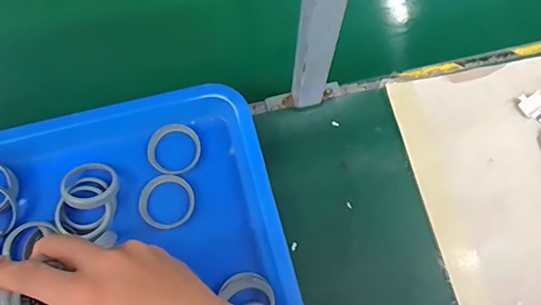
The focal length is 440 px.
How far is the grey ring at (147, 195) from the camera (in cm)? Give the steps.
Opposite edges: (138, 202), (195, 202)
Physical size ~ 6.4 cm
Size in pixels = 195 - 138 = 57 px
Depth = focal length * physical size / size in pixels = 440 * 6.4 / 57 = 49.4 cm
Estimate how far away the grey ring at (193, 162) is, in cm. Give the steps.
Opposite edges: (146, 149), (201, 149)
Physical size ~ 6.3 cm
Size in pixels = 201 - 146 = 55 px
Depth = focal length * physical size / size in pixels = 440 * 6.3 / 55 = 50.4 cm
